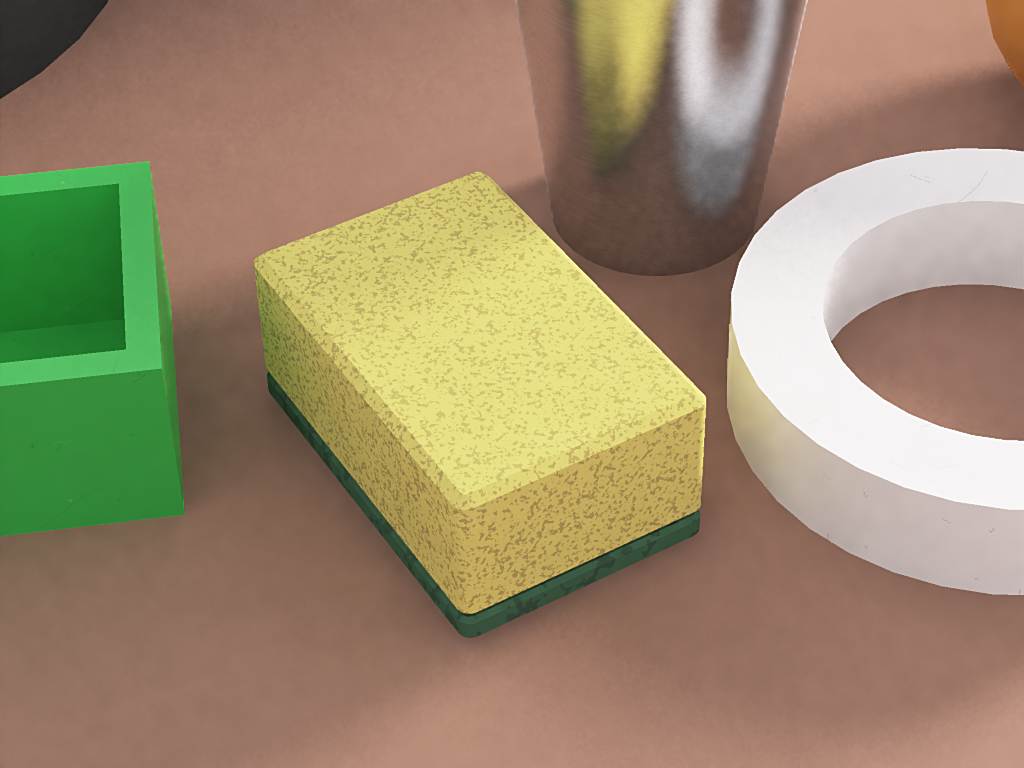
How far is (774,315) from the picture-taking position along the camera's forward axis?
50.1 cm

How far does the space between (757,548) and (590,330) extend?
0.056 metres

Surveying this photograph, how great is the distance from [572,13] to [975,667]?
0.156 m

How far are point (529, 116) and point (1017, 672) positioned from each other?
20.3 cm

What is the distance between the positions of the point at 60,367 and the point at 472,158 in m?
0.147

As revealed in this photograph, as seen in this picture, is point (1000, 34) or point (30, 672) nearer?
point (30, 672)

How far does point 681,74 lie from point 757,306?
51mm

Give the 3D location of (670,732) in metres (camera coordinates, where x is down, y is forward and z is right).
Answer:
(0.065, 0.451, 0.030)

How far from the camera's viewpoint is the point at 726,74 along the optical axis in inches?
19.86

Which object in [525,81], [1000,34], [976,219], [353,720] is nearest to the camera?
[353,720]

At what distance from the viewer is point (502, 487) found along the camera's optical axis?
1.464ft

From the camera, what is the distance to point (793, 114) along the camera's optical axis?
593 mm

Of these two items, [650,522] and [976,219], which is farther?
[976,219]

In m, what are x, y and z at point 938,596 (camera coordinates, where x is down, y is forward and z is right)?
(0.042, 0.475, 0.084)

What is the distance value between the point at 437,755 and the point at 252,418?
10.1cm

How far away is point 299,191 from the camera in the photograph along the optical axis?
57.3 centimetres

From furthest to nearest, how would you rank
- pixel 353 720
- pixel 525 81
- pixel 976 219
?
pixel 525 81, pixel 976 219, pixel 353 720

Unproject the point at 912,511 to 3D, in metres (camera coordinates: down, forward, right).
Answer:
(0.025, 0.467, 0.078)

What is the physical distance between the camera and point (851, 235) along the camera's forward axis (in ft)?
1.706

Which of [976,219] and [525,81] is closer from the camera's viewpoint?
[976,219]

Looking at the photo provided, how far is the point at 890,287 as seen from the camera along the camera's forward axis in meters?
0.539

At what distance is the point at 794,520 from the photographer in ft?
1.610

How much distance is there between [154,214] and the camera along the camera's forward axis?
1.679 ft
